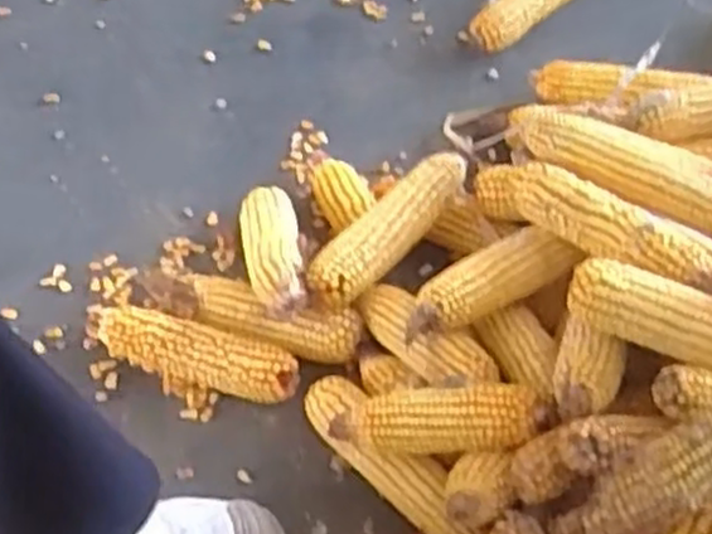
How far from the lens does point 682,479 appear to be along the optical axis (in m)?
0.559

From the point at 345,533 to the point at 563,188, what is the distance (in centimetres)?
31.4

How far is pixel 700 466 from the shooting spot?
21.95 inches

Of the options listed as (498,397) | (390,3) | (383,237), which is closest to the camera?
(498,397)

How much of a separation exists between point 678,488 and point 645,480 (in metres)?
0.020

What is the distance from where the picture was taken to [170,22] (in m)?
0.950

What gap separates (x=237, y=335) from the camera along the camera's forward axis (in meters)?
0.746

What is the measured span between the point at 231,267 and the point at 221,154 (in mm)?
138

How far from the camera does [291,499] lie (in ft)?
2.352

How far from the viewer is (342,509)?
711mm

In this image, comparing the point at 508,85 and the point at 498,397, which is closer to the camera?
the point at 498,397

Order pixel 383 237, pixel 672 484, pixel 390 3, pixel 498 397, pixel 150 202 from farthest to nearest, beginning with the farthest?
pixel 390 3, pixel 150 202, pixel 383 237, pixel 498 397, pixel 672 484

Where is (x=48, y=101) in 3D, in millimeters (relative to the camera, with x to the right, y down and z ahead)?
(-305, -164, 903)

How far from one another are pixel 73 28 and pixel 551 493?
680 millimetres

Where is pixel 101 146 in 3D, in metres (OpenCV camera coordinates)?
(-0.245, -0.116, 0.875)

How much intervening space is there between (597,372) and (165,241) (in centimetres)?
40.1

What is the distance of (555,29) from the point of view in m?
0.960

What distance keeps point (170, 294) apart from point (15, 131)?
25.9 cm

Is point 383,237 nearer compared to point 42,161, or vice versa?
point 383,237

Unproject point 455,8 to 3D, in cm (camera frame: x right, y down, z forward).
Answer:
(10.9, -28.4, 98.7)

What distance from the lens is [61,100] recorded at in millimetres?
904

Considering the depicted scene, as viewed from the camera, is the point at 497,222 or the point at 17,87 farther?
the point at 17,87

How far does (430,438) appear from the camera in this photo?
65.1 centimetres
